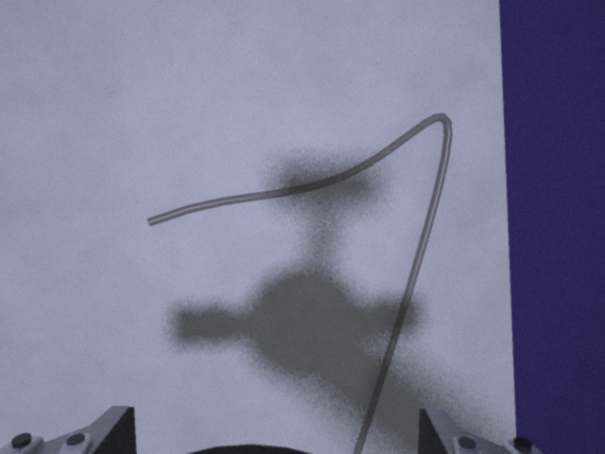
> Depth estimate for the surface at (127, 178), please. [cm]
About 23.5 centimeters from the camera.
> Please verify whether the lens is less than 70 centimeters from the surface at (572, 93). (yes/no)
no
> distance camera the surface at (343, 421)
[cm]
Its depth is about 28.7 centimeters.
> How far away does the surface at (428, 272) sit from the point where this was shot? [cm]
Maybe 28.0 centimeters.
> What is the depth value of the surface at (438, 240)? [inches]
The surface at (438, 240) sits about 10.9 inches away.
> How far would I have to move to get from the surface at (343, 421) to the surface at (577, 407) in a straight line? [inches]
Around 62.1 inches.
